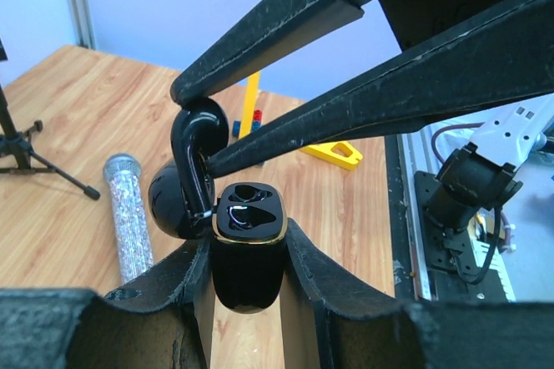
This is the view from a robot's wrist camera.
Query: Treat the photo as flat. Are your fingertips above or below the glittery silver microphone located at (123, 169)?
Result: below
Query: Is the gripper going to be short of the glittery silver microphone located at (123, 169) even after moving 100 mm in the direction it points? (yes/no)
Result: yes
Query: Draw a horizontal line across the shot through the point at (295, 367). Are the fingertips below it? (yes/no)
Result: no
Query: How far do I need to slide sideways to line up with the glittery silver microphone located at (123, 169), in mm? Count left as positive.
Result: +177
